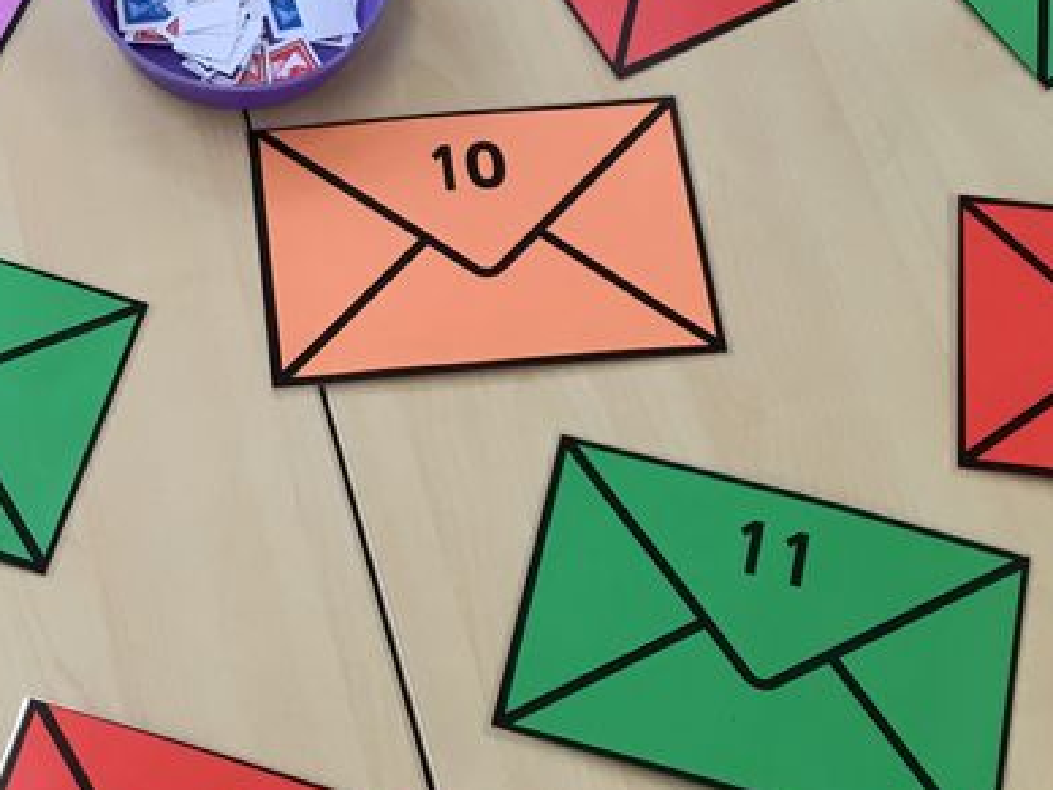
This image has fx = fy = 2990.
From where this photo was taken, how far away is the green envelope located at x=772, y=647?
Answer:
The depth is 120 cm.
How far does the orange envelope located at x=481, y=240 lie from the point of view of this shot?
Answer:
Approximately 129 cm.
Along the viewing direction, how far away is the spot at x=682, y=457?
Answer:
124 cm, roughly.
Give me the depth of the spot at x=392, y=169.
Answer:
Estimated at 131 cm.
